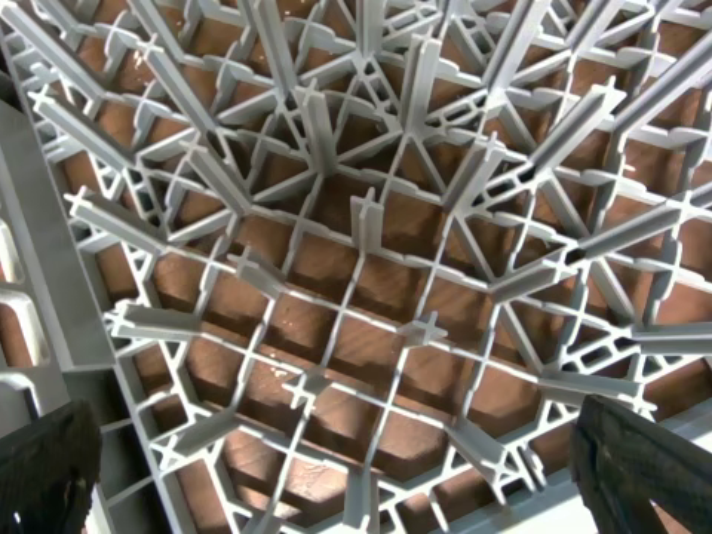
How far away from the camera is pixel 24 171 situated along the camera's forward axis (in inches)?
9.79

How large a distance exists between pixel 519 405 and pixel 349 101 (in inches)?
7.57

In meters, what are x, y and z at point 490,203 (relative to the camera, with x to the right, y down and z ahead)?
(0.072, -0.034, 0.266)

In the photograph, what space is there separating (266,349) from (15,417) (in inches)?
4.85

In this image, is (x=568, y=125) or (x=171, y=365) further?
(x=171, y=365)

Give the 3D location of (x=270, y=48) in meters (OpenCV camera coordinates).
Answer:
(-0.042, -0.108, 0.234)

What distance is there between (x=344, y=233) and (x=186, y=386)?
0.12 meters

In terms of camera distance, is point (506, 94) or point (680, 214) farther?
point (506, 94)

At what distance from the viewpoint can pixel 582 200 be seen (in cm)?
27.7

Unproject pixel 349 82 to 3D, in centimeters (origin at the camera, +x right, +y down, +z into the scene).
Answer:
(-0.4, -11.2, 29.0)

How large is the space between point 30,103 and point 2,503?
0.975 ft

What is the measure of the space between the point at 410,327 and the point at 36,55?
11.19 inches

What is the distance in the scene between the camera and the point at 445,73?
10.98 inches

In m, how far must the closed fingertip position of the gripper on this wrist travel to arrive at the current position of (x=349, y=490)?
0.13

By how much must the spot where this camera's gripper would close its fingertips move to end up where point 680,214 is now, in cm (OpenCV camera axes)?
(12.7, -5.4, 9.1)

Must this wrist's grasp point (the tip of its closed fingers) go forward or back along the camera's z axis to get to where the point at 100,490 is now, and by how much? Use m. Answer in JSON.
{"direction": "forward", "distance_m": 0.109}

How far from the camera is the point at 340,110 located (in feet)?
0.91

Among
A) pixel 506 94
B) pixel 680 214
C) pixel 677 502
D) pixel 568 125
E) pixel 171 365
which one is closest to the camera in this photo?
pixel 677 502

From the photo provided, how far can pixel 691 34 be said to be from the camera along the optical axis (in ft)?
0.94

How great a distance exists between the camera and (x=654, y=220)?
199mm

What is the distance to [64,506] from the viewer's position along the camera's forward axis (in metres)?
0.08

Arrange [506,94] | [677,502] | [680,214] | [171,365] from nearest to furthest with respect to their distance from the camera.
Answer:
[677,502] → [680,214] → [171,365] → [506,94]

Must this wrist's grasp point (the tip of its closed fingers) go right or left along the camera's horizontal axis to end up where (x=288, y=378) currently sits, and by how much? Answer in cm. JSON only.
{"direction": "left", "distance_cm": 3.2}

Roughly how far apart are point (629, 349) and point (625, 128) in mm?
118

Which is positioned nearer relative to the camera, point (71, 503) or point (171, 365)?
point (71, 503)

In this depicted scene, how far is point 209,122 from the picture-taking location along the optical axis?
268 mm

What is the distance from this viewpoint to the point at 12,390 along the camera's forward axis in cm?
18.5
